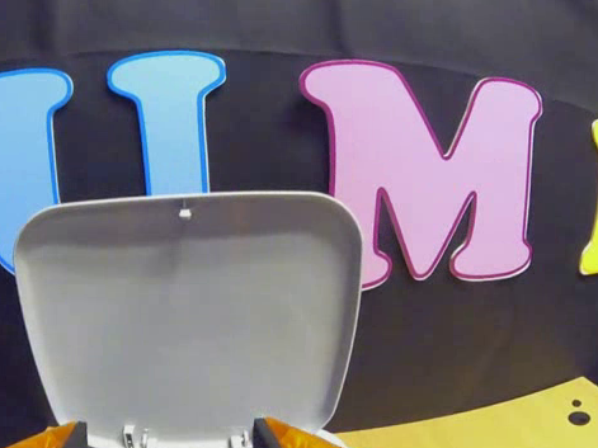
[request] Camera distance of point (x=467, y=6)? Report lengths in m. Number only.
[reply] 0.486
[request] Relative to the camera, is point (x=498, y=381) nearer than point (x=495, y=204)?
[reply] Nope.
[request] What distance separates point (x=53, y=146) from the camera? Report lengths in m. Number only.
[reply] 0.374
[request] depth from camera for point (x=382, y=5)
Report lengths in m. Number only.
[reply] 0.453
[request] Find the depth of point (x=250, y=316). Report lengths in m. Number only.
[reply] 0.222
